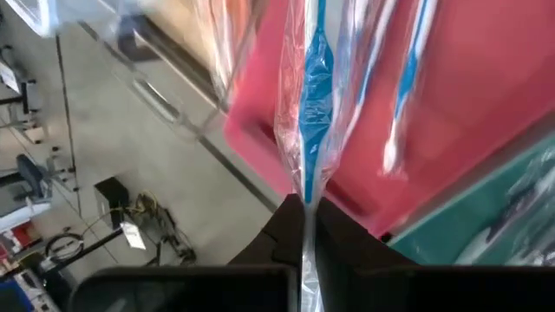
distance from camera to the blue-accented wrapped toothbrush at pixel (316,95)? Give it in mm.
Roughly 96 mm.
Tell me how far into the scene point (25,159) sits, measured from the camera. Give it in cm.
Roughly 334.1 cm.
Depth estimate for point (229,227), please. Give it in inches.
Roughly 82.9 in.
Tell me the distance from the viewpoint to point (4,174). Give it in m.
Roughly 3.348 m.
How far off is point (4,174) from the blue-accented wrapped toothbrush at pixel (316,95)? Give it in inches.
Roughly 183.3 in.
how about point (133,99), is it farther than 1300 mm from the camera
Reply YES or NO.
YES.
